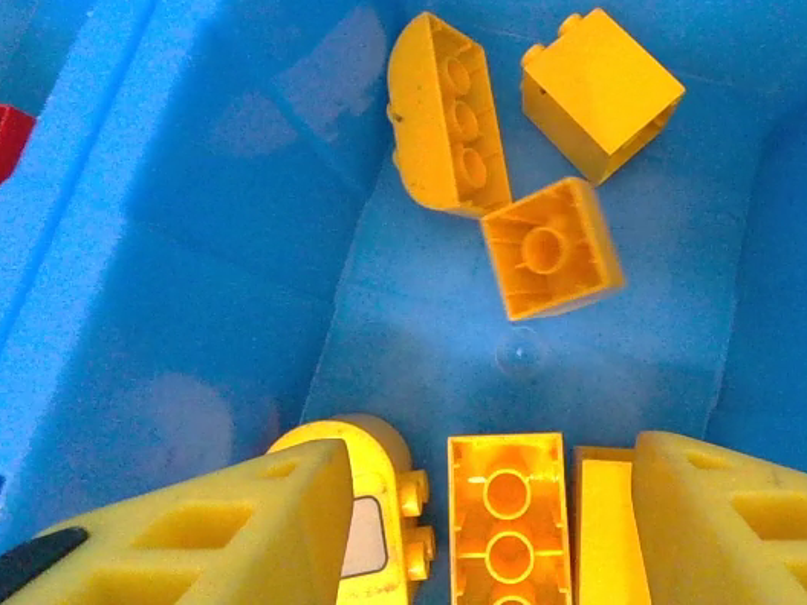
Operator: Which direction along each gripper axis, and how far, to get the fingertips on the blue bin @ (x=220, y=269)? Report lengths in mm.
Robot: left by 57 / up by 12 / forward by 42
